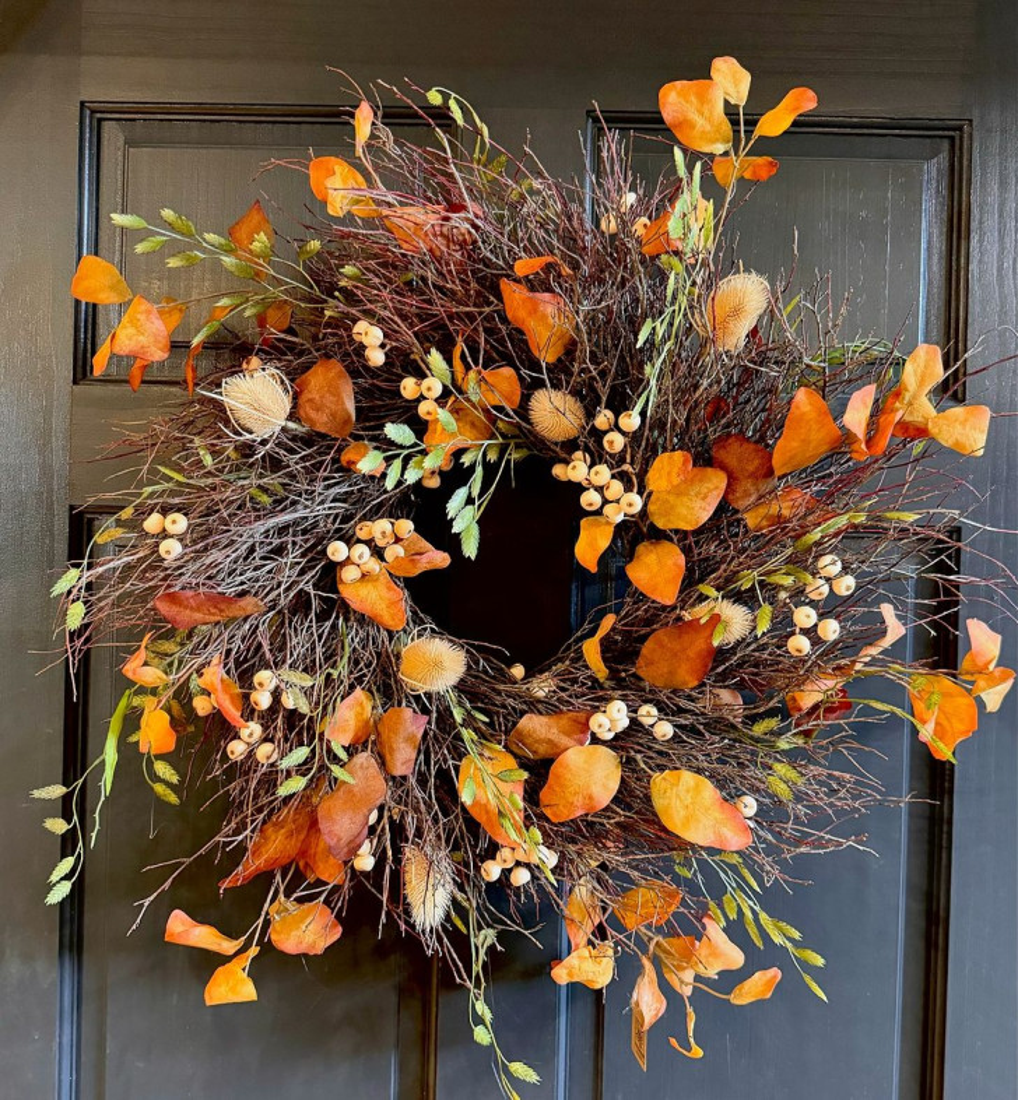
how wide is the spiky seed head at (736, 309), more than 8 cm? no
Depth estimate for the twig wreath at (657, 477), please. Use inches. 26.9 in
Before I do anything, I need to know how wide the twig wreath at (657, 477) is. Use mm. 610 mm
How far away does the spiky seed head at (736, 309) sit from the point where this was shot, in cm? 69.2 cm
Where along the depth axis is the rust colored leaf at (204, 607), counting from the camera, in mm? 666 mm
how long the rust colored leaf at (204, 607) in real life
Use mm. 68 mm
